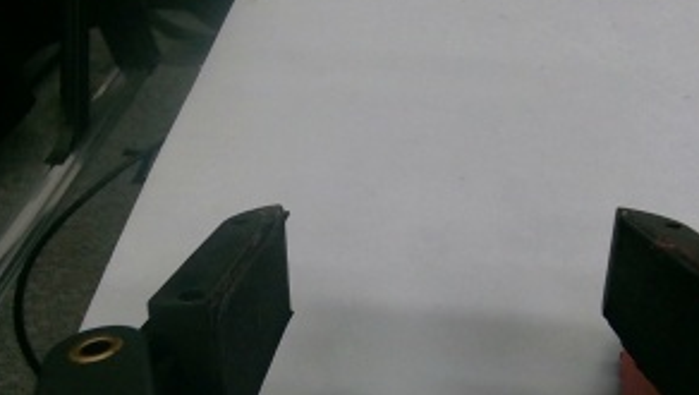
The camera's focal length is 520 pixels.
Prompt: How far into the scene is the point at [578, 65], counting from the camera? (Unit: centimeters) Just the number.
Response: 19.1

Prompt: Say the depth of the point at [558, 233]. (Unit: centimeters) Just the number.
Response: 13.9

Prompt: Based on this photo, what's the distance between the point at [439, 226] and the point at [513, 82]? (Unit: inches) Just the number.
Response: 2.9

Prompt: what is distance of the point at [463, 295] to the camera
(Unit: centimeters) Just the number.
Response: 12.8

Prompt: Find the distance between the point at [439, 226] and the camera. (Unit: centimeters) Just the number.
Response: 14.4

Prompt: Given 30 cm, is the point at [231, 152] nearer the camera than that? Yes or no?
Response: yes

